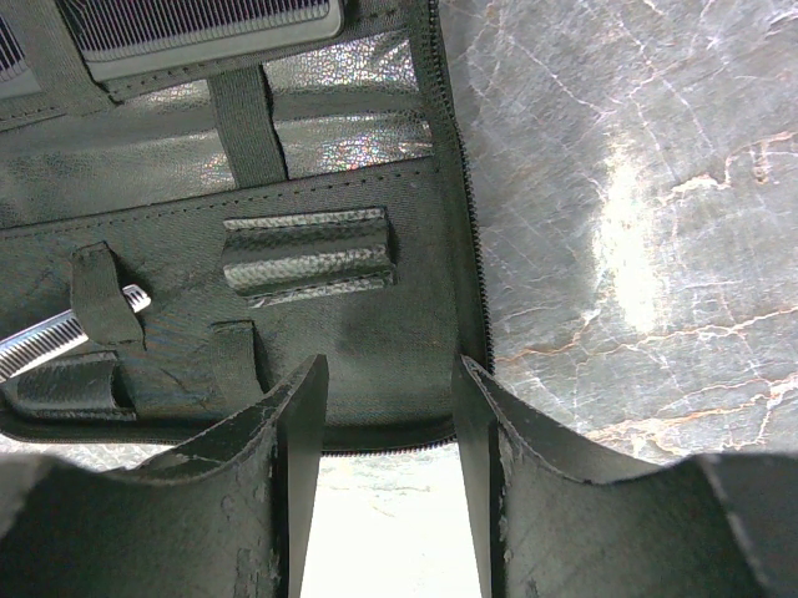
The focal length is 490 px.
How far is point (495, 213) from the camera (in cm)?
13.8
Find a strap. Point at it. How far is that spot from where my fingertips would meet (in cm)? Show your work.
Where the fingertips would meet: at (390, 368), depth ≈ 14.9 cm
Strap: at (240, 92), depth ≈ 13.6 cm
Ahead = object depth − fingertip depth = 13.6 − 14.9 = -1.3 cm
Right of the fingertips ≈ -4.2 cm
Down from the fingertips ≈ -7.9 cm
Distance = √(ahead² + right² + down²) = √((-1.3)² + (-4.2)² + (-7.9)²) = 9.0 cm
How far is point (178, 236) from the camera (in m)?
0.16
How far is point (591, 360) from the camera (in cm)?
14.6
